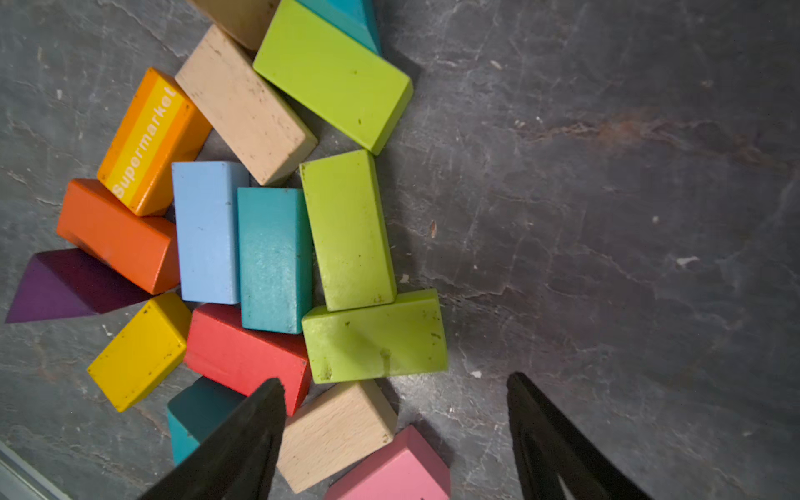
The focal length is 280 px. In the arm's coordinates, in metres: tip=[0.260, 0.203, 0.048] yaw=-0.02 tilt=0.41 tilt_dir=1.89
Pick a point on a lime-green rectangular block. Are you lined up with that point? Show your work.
Lime-green rectangular block: pixel (374, 336)
Spot straight below the gripper: (403, 365)
Error right in the image ≈ -0.013 m
Error up in the image ≈ 0.011 m
Image right, in the arm's axes = (cos(yaw), sin(yaw)) = (cos(-0.02), sin(-0.02)) = (1.000, -0.020)
Image up, in the arm's axes = (-sin(yaw), cos(yaw)) = (0.020, 1.000)
Move = error right × image right + error up × image up = -0.013 × (1.000, -0.020) + 0.011 × (0.020, 1.000) = (-0.013, 0.011) m
Goal = tip + move = (0.260, 0.203) + (-0.013, 0.011) = (0.247, 0.214) m
Length of the move = √((-0.013)² + 0.011²) = 0.017 m
Lined up (within 0.02 m)? 0.017 < 0.02, so yes
